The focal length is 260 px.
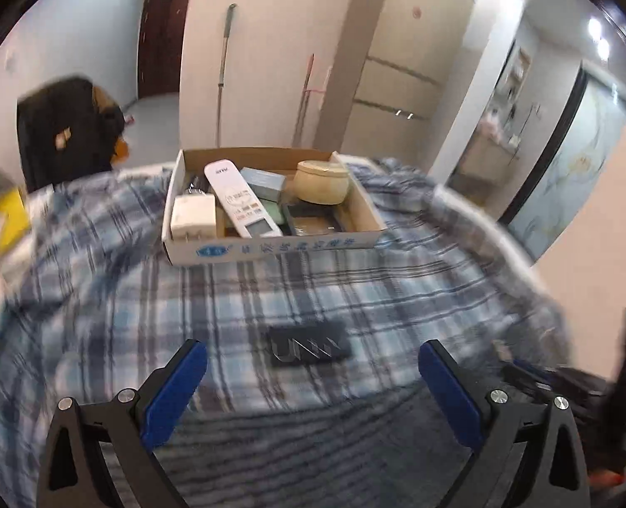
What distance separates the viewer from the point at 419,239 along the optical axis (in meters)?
0.366

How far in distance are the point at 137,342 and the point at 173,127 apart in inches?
108.43

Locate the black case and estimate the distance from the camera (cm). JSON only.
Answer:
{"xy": [308, 345], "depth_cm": 19.8}

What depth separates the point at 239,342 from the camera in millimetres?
204

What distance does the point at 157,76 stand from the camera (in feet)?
8.790

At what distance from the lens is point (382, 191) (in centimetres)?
40.1

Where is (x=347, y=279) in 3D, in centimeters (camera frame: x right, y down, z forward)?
(3.8, 2.8, 27.9)

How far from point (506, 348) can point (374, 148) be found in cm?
136.1

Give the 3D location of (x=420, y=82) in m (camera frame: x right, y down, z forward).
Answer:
(0.577, -0.934, 1.067)

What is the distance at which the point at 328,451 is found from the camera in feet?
0.420

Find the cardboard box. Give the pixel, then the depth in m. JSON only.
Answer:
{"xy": [271, 250], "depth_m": 0.258}

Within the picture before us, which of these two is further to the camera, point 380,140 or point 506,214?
point 506,214

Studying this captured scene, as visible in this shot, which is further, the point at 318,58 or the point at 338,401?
the point at 318,58

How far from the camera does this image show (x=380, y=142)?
134.0cm

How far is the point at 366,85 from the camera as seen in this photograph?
1064 mm

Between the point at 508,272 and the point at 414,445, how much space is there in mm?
320

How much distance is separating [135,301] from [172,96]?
4292 mm

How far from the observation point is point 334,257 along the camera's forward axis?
0.280m
